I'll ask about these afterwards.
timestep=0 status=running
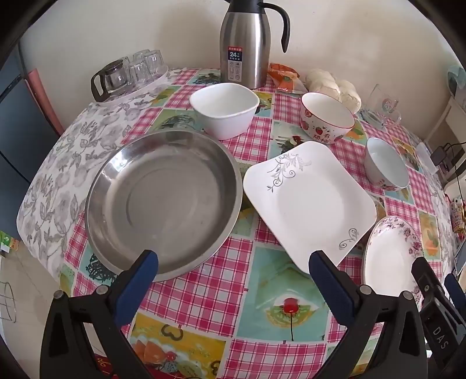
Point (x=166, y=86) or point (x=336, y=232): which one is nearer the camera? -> Point (x=336, y=232).
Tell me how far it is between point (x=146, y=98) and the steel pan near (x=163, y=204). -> 34.6 centimeters.
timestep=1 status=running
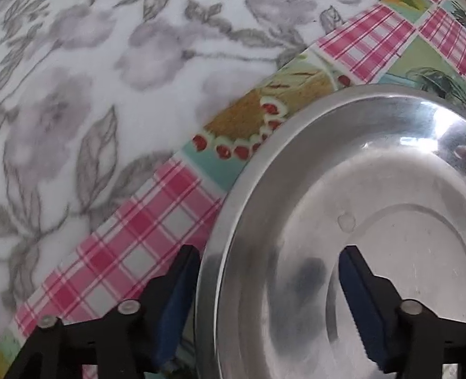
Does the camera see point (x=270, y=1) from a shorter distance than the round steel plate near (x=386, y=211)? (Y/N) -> N.
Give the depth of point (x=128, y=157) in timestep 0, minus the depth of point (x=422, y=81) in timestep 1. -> 7.8 centimeters.
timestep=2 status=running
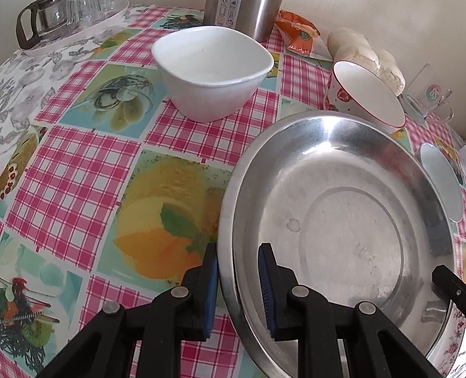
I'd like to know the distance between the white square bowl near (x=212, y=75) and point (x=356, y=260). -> 25.8 centimeters.
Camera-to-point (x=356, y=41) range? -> 28.0 centimeters.
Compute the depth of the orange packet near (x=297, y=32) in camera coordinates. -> 29.8 centimeters.
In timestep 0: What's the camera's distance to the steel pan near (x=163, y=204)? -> 24.4 centimeters.
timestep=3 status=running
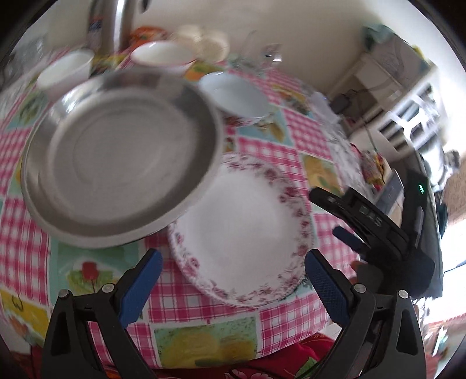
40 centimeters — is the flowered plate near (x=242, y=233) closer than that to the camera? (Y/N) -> Y.
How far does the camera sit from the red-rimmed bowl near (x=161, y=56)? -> 23.7 centimeters.
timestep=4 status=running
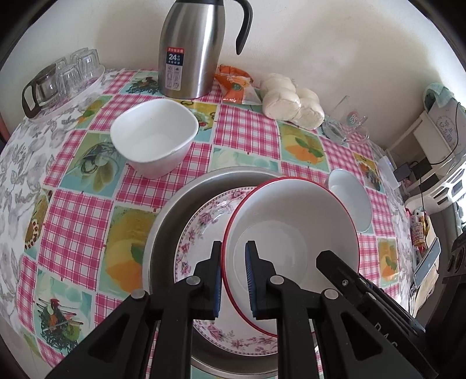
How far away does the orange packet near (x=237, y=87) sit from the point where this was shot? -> 32.0 centimeters.
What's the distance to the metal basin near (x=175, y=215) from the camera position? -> 16.2 centimeters.
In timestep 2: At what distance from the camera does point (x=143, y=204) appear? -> 17.3 centimeters.
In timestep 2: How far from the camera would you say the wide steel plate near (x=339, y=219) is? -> 16.6 centimeters.
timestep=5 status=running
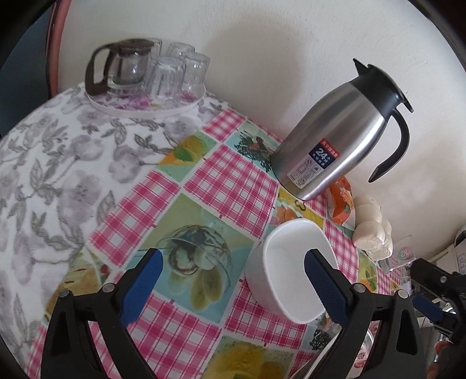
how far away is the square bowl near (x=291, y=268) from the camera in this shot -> 23.0 centimeters.
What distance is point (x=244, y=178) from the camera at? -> 28.0 centimeters.
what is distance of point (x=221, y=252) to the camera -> 20.6 centimeters.
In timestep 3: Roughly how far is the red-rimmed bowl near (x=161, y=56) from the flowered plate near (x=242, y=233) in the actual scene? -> 34.6 centimeters.
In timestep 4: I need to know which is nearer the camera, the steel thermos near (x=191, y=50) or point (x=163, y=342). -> Point (x=163, y=342).
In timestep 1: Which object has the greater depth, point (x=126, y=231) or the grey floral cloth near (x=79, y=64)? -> The grey floral cloth near (x=79, y=64).
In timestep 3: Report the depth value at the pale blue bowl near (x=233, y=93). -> 26.5 centimeters.
